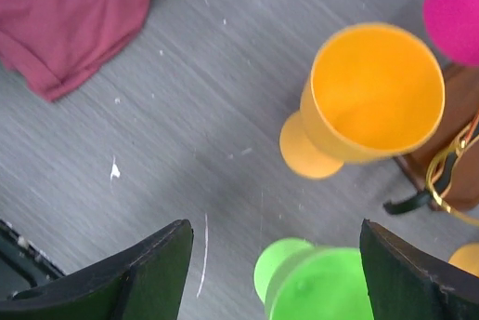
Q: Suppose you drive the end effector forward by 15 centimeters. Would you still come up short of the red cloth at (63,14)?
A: yes
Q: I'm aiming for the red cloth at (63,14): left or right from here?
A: left
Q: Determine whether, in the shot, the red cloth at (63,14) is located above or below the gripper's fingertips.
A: above
